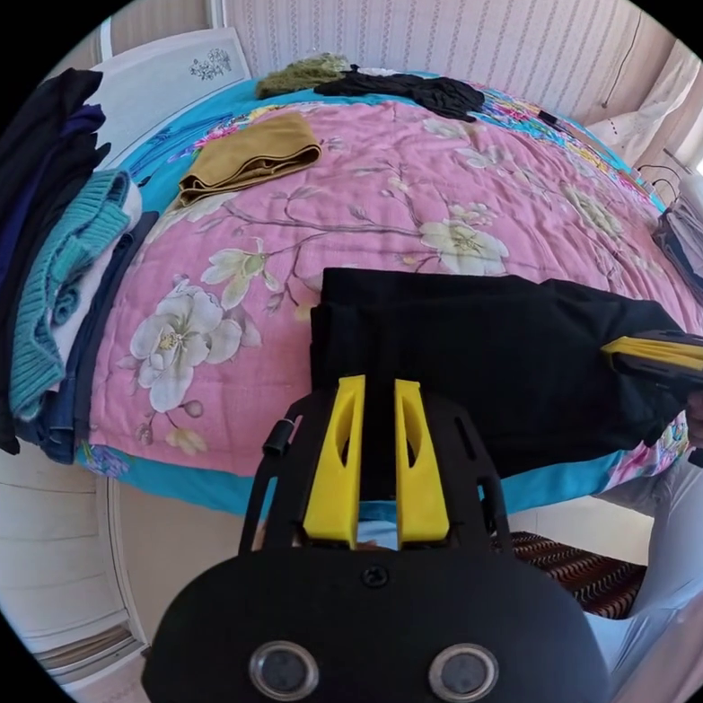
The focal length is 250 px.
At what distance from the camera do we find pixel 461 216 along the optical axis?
0.938 feet

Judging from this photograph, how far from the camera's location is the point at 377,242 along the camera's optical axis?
267 mm

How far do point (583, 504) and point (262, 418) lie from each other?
4.003ft

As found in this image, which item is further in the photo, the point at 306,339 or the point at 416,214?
the point at 416,214

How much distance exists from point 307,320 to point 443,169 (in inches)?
14.21

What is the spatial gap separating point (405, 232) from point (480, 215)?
0.123 meters

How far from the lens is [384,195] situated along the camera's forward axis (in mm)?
299

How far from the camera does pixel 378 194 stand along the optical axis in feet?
0.982

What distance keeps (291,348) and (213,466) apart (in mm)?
136

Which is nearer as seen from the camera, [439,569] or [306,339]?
[439,569]

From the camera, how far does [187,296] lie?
245mm

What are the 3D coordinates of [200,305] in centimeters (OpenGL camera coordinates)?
(-15.7, 5.0, -24.0)

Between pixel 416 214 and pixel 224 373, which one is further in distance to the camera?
pixel 416 214

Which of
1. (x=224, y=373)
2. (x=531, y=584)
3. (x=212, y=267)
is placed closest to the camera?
(x=531, y=584)

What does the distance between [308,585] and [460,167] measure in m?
0.540

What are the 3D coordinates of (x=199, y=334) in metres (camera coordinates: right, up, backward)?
(-0.151, 0.020, -0.229)

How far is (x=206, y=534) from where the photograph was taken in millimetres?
691

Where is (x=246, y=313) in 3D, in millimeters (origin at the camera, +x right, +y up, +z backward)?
(-102, 37, -235)

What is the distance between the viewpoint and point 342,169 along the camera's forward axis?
342mm

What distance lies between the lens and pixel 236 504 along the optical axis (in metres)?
0.233

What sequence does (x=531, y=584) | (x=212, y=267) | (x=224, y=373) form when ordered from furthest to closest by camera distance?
1. (x=212, y=267)
2. (x=224, y=373)
3. (x=531, y=584)

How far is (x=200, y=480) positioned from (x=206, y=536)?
797 mm

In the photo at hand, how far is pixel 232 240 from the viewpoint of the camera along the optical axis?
0.899 ft
